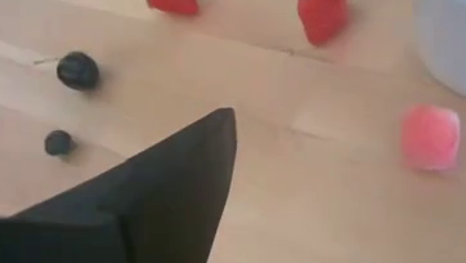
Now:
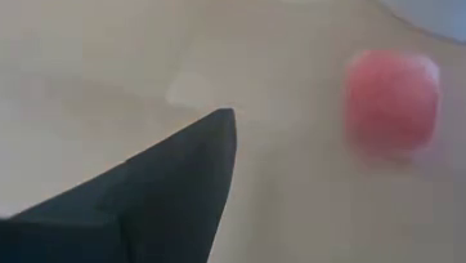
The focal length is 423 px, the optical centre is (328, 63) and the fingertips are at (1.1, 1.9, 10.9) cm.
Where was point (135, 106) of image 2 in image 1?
[273, 130]
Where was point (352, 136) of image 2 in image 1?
[404, 160]
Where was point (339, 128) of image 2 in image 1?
[396, 154]
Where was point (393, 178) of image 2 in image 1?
[429, 189]
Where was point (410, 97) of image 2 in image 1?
[439, 135]
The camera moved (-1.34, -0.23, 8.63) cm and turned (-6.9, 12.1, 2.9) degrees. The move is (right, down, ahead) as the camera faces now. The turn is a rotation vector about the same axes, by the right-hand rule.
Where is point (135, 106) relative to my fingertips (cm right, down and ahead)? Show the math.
Same point in image 1: (273, 130)
Lens distortion: small
With the camera's turn undone = (273, 130) rotated by (6.9, -12.1, -2.9) degrees = (182, 86)
Shift in x = 182 - 135 = 47 px
Pixels from centre = 182 - 328 = -146 px
Depth = (focal length × move right - pixels from centre × move ahead) / shift = (423 × (-1.34) - (-146) × 8.63) / 47 = (-566.82 - (-1259.98)) / 47 = 693.16 / 47 = 14.7 cm
Right of the camera = (x - centre x) × depth / focal length = (135 - 328) × 14.7 / 423 = -6.7 cm
Down from the camera = (y - centre y) × depth / focal length = (106 - 63) × 14.7 / 423 = 1.5 cm
From the fingertips = (right, down, depth) - fingertips = (-6.7, 1.5, 14.7) - (1.1, 1.9, 10.9) = (-7.8, -0.4, 3.8) cm
Would closing now pinch that exact spot? no
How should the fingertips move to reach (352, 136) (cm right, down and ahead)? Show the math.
Same point in image 1: (404, 160)
Lens distortion: small
With the camera's turn undone = (404, 160) rotated by (6.9, -12.1, -2.9) degrees = (317, 105)
Shift in x = 317 - 352 = -35 px
Pixels from centre = 317 - 328 = -11 px
Depth = (focal length × move right - pixels from centre × move ahead) / shift = (423 × (-1.34) - (-11) × 8.63) / (-35) = (-566.82 - (-94.93)) / (-35) = -471.89 / (-35) = 13.5 cm
Right of the camera = (x - centre x) × depth / focal length = (352 - 328) × 13.5 / 423 = 0.8 cm
Down from the camera = (y - centre y) × depth / focal length = (136 - 63) × 13.5 / 423 = 2.3 cm
From the fingertips = (right, down, depth) - fingertips = (0.8, 2.3, 13.5) - (1.1, 1.9, 10.9) = (-0.3, 0.4, 2.6) cm
Would closing now pinch that exact spot? no
